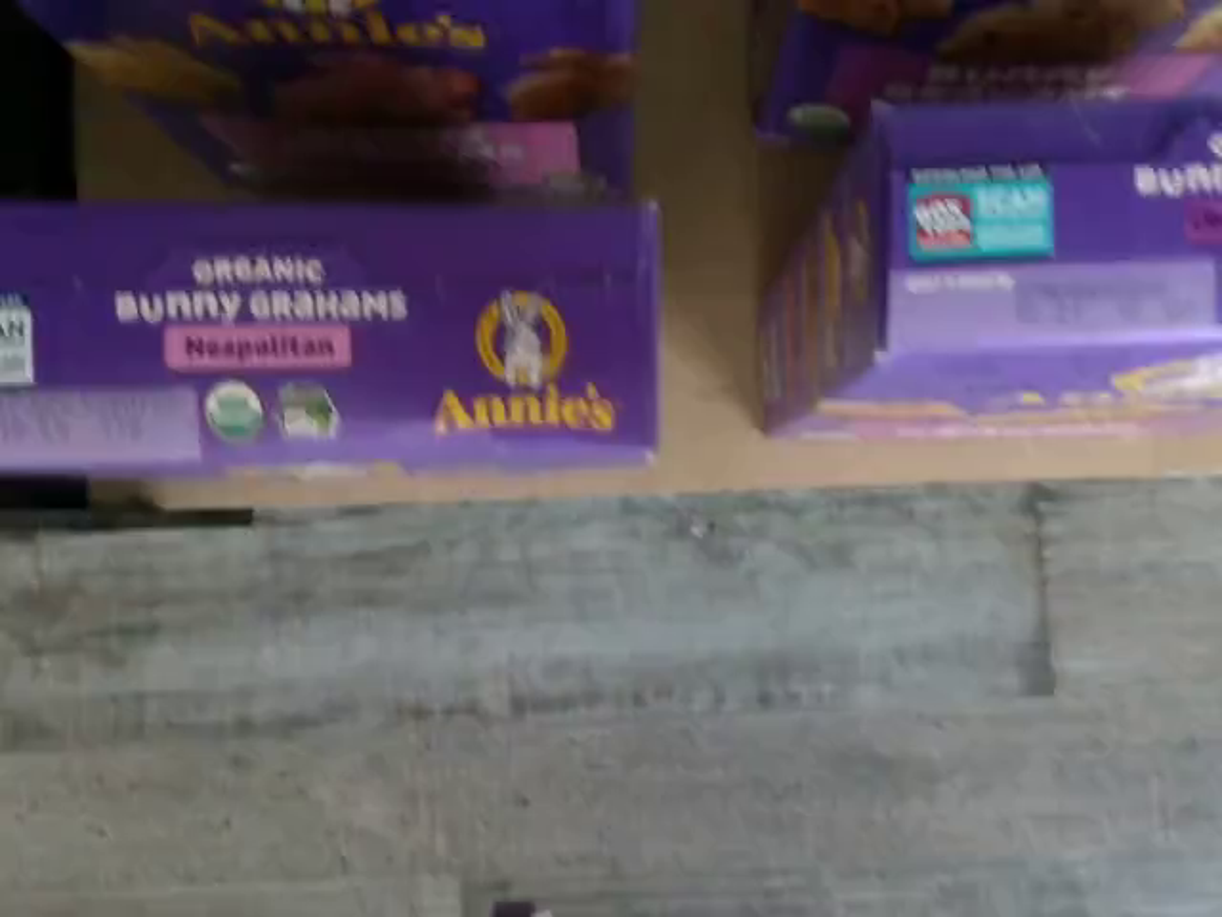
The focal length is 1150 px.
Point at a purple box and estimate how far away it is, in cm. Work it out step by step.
Position in the image: (180, 339)
Endpoints: (329, 209), (329, 467)
Apparent size = 467 - 209 = 258 px
Real size ≈ 4.5 cm
Depth = focal length * real size / apparent size = 1150 * 4.5 / 258 = 20.1 cm
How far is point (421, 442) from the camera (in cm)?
20.2
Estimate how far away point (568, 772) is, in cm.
46.4
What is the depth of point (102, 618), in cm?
47.3
